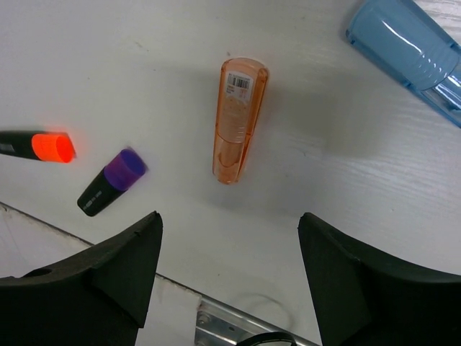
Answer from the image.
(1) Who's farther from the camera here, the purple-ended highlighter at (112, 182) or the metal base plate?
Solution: The metal base plate.
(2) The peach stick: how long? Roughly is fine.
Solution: 8 centimetres.
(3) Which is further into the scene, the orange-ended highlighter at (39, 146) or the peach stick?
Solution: The orange-ended highlighter.
